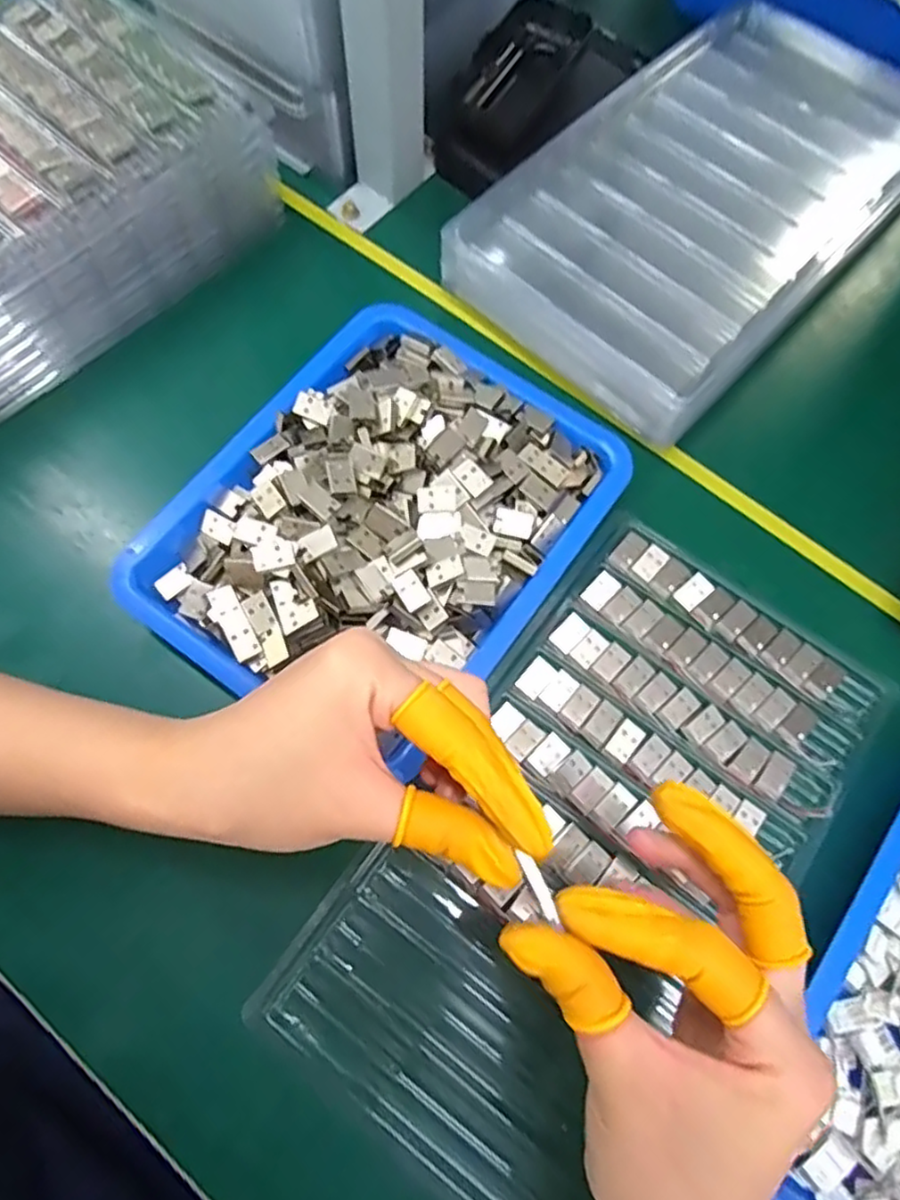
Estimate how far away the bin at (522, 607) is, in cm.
33.8
